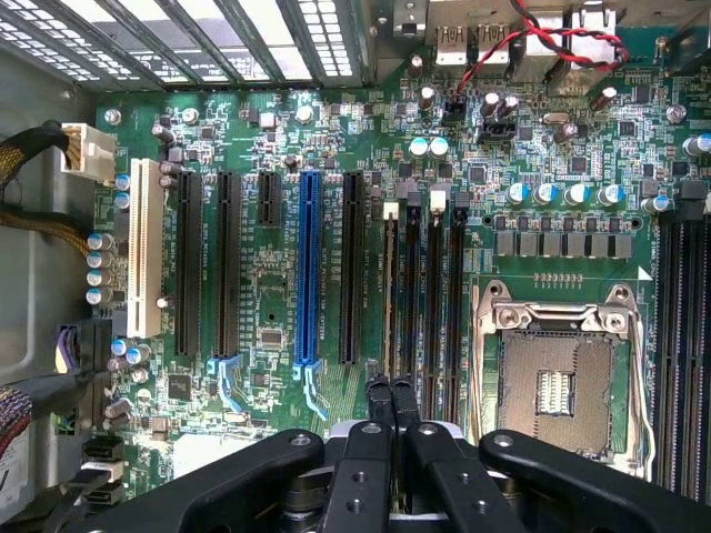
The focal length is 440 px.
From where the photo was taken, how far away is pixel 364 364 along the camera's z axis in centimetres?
21.2

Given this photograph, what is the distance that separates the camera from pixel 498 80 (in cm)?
20.4

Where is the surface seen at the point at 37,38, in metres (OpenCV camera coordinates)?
(-0.126, -0.092, 0.171)

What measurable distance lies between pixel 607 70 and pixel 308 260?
149 mm

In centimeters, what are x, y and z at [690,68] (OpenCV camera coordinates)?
(14.8, -9.0, 19.0)

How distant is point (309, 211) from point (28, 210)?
4.97 inches

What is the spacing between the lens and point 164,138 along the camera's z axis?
21.4cm

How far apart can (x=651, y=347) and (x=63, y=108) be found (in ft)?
0.992

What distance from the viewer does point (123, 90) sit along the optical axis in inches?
8.72

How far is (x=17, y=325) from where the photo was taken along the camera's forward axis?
0.192 meters

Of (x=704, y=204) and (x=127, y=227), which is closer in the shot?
(x=704, y=204)

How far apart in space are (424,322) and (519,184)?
0.076m

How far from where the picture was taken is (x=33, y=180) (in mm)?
199

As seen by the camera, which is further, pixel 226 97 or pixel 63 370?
pixel 226 97

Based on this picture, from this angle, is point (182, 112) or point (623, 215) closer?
point (623, 215)

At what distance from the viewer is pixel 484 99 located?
0.195m

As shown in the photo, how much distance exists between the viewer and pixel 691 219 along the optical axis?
17.7 centimetres

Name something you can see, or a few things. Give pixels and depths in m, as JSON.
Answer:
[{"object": "empty processor socket", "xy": [556, 383], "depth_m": 0.201}]
